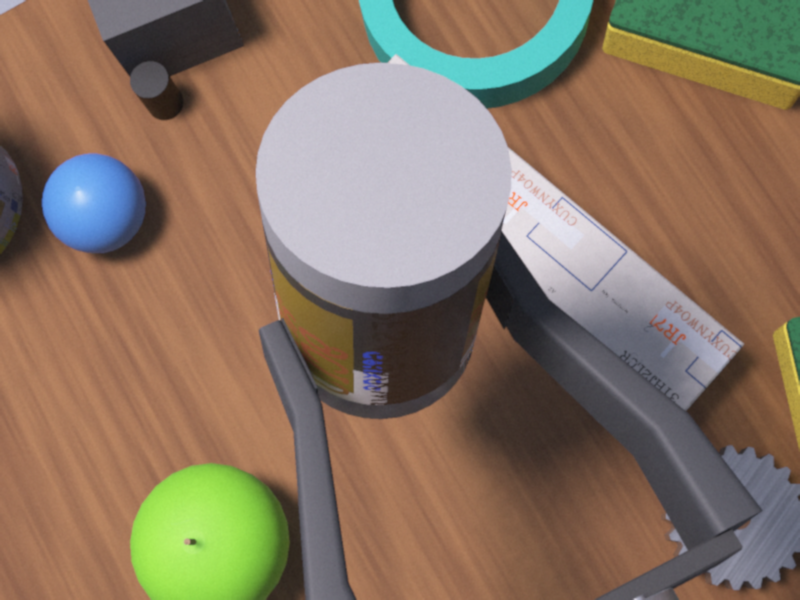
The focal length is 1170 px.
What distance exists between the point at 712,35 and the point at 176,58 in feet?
0.76

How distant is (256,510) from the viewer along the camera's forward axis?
0.45 m

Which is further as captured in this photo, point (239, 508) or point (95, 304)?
point (95, 304)

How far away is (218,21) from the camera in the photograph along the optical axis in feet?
1.67

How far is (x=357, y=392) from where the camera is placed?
0.33 metres

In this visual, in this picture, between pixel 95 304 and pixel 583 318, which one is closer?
pixel 583 318

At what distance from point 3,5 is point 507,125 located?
932 millimetres

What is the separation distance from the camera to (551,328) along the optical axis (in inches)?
12.64

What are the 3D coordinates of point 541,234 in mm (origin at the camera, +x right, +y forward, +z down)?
(57, 476, -27)

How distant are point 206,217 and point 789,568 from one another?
0.936 feet

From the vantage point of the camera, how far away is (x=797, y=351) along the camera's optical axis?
466 millimetres

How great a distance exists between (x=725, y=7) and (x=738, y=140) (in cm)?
5.8

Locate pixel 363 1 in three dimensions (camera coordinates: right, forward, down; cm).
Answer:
(-1.6, 51.3, -13.1)

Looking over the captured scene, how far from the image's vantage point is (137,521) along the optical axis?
17.80 inches

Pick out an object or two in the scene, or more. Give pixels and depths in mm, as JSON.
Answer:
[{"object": "ball", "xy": [94, 203], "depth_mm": 484}]

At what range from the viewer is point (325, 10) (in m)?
0.54

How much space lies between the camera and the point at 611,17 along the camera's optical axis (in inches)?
19.48

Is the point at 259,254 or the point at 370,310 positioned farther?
the point at 259,254
